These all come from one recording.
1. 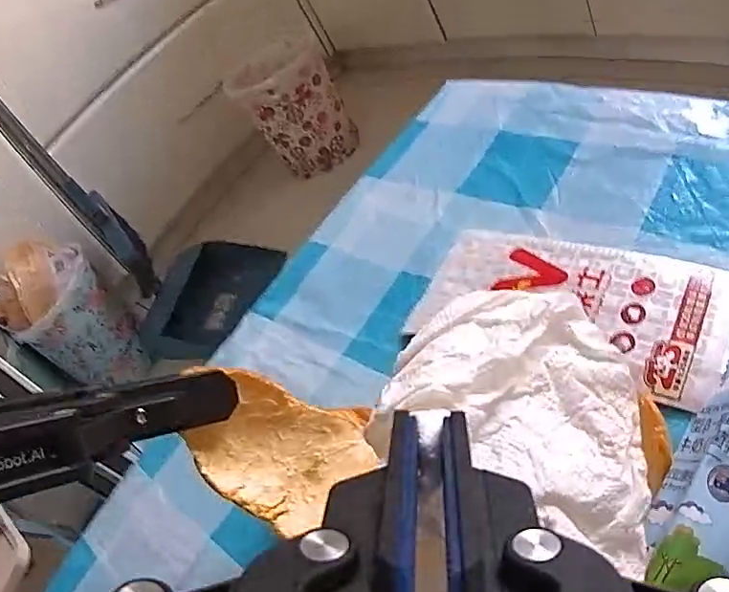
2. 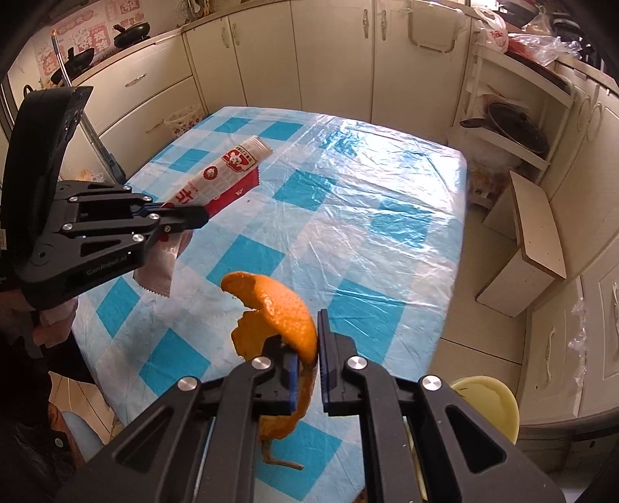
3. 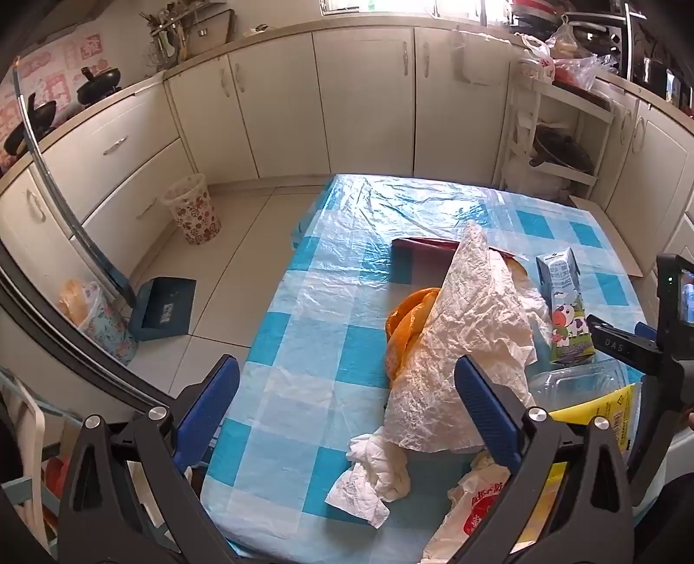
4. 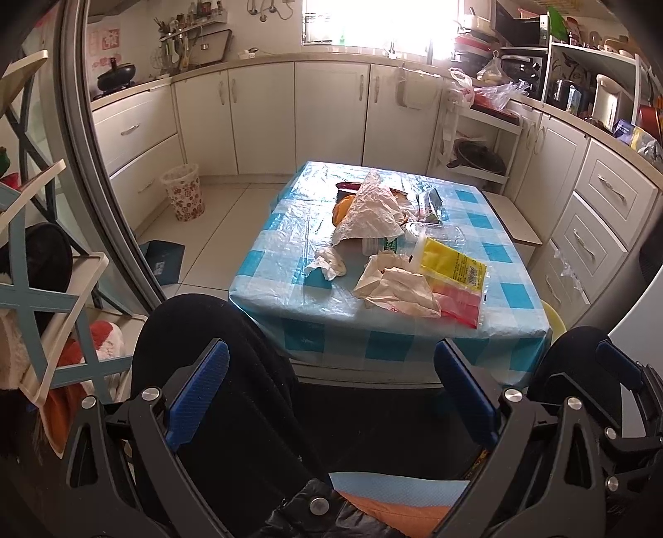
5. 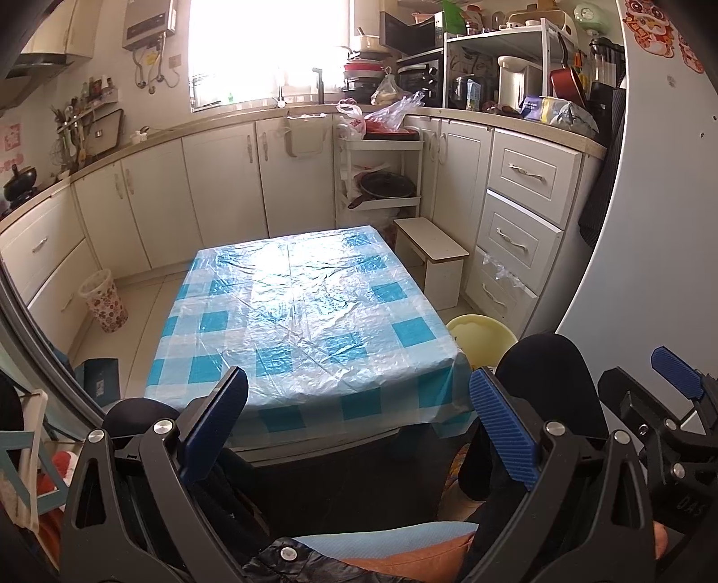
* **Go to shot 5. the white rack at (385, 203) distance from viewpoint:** 122 cm
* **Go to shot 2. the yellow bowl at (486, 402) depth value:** 28 cm
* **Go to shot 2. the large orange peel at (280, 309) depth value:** 9 cm
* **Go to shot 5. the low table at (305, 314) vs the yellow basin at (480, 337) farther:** the yellow basin
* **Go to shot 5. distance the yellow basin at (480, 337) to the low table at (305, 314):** 52 cm
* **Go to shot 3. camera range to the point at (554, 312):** 18 cm
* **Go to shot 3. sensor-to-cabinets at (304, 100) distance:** 89 cm
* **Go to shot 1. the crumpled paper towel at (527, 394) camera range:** 14 cm
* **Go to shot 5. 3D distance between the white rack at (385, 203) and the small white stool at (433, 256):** 40 cm
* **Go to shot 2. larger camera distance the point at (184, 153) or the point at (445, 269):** the point at (184, 153)
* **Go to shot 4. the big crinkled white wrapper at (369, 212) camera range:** 37 cm
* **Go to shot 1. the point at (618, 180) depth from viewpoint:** 28 cm
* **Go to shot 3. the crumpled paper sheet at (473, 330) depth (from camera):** 14 cm
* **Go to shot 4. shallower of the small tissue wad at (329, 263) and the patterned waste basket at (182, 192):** the small tissue wad
